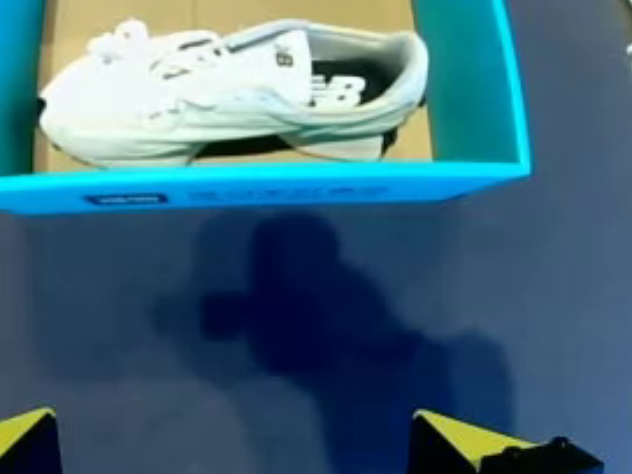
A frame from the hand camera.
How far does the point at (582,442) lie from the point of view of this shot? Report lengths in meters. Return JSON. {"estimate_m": 0.466}
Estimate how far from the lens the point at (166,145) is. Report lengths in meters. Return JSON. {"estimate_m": 0.331}
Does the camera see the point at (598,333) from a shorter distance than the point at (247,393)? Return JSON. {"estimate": false}
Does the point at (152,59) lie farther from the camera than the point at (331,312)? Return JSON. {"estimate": false}
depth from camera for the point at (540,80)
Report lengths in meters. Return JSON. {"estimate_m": 0.472}
